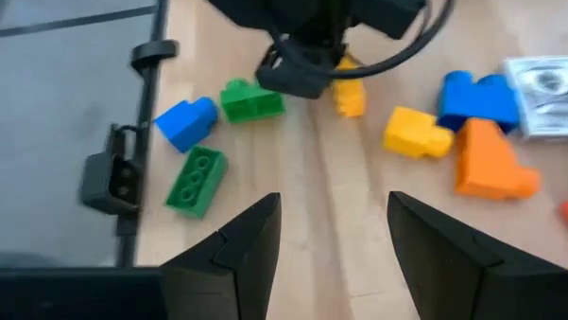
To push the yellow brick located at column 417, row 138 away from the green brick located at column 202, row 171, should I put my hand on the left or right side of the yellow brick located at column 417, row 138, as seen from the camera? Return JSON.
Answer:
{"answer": "left"}
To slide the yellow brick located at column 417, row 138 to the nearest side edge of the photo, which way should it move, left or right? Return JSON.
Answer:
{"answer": "right"}
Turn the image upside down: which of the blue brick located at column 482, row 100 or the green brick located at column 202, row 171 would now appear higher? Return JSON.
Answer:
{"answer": "the green brick"}
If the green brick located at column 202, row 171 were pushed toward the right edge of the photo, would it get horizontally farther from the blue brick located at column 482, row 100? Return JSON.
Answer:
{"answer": "no"}
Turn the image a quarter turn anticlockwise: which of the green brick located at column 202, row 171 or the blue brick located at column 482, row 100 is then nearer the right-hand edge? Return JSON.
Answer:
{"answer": "the green brick"}
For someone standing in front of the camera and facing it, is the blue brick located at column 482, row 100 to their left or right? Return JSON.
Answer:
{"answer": "left"}
